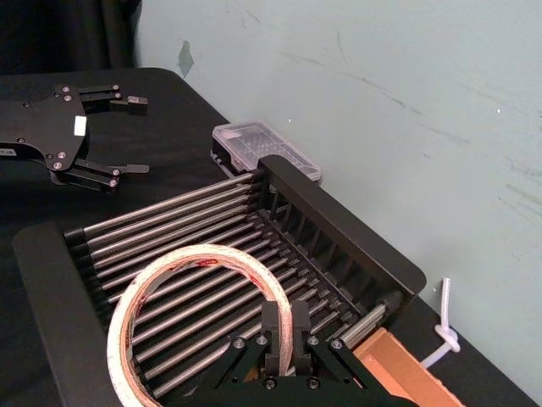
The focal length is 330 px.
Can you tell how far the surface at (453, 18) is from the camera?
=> 11 inches.
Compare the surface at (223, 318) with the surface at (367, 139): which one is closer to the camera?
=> The surface at (223, 318).
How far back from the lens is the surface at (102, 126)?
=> 21 inches.
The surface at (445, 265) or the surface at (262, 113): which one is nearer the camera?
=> The surface at (445, 265).
